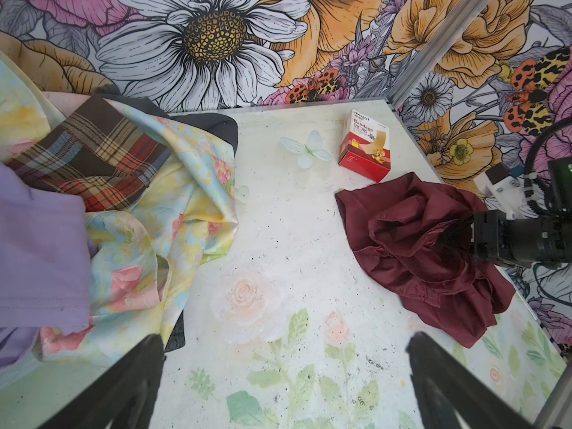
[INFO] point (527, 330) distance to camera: 53.0 cm
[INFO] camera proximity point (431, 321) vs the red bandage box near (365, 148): point (431, 321)
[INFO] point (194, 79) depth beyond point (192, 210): 10.0 cm
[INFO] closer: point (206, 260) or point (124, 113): point (124, 113)
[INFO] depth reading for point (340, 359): 38.1 cm
